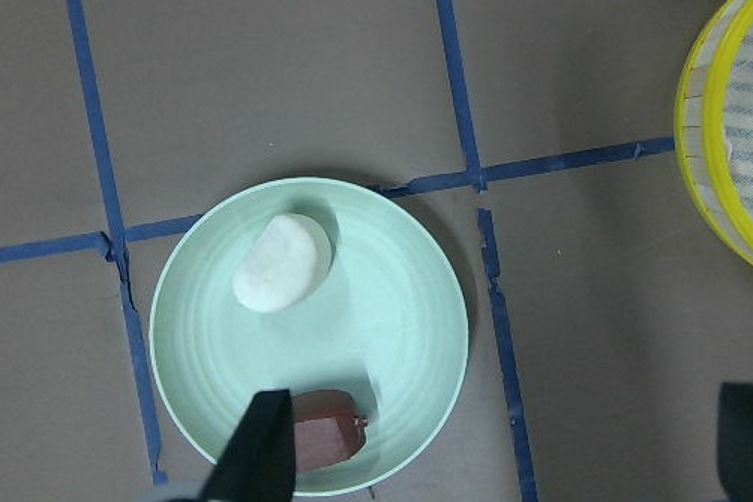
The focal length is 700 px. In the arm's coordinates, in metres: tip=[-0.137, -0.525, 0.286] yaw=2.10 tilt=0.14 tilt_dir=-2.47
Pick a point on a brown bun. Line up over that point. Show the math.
Brown bun: at (324, 436)
Where the gripper would land: (479, 255)
Error right in the image ≈ -0.095 m
Error up in the image ≈ -0.102 m
Image right, in the arm's axes = (cos(yaw), sin(yaw)) = (cos(2.10), sin(2.10)) = (-0.505, 0.863)
Image up, in the arm's axes = (-sin(yaw), cos(yaw)) = (-0.863, -0.505)
Move = error right × image right + error up × image up = -0.095 × (-0.505, 0.863) + (-0.102) × (-0.863, -0.505) = (0.136, -0.030) m
Target = tip + move = (-0.137, -0.525) + (0.136, -0.030) = (-0.001, -0.555) m
Distance to move = √(0.136² + (-0.030)²) = 0.139 m
Lined up before moving (within 0.02 m)? 0.139 ≥ 0.02, so no
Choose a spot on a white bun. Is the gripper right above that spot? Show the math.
White bun: at (281, 261)
Where the gripper would land: (479, 255)
Error right in the image ≈ -0.119 m
Error up in the image ≈ 0.003 m
Image right, in the arm's axes = (cos(yaw), sin(yaw)) = (cos(2.10), sin(2.10)) = (-0.505, 0.863)
Image up, in the arm's axes = (-sin(yaw), cos(yaw)) = (-0.863, -0.505)
Move = error right × image right + error up × image up = -0.119 × (-0.505, 0.863) + 0.003 × (-0.863, -0.505) = (0.058, -0.104) m
Target = tip + move = (-0.137, -0.525) + (0.058, -0.104) = (-0.079, -0.629) m
Distance to move = √(0.058² + (-0.104)²) = 0.119 m
Lined up (within 0.02 m)? 0.119 ≥ 0.02, so no
